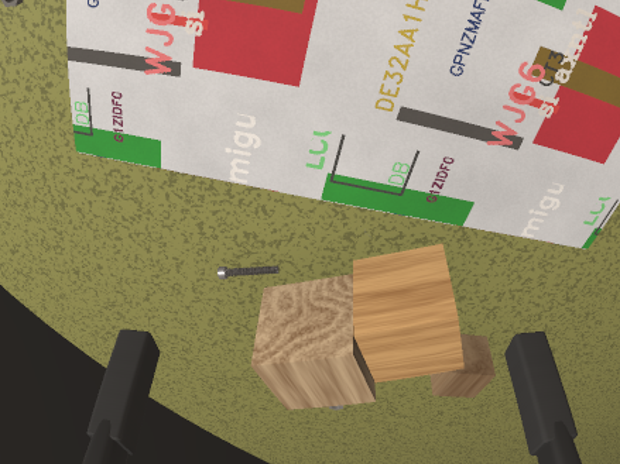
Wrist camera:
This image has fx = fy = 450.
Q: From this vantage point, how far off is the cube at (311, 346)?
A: about 7.5 inches
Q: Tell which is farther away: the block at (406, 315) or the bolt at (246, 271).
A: the bolt
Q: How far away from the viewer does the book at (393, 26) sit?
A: about 4.2 inches
